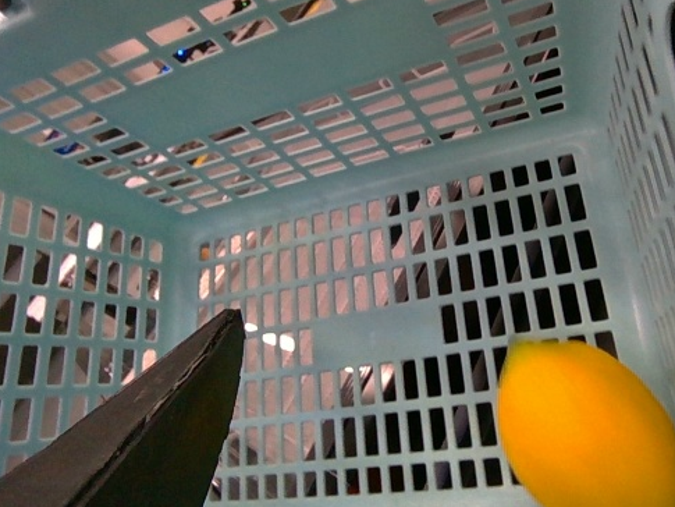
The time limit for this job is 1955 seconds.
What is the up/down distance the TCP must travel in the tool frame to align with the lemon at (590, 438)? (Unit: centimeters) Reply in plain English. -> That's 10.4 cm down, gripper frame.
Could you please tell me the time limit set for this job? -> The time limit for this job is 1955 seconds.
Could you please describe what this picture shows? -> The picture shows the inside of a pale blue-green plastic basket with slotted sides, with a rounded yellow-orange object at the lower right and a dark object reaching in from the lower left.
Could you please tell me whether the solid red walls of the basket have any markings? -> The basket's walls are actually pale blue-green and full of slots, not solid red.
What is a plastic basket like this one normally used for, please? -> Holding and carrying items
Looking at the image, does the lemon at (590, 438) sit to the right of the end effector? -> Yes.
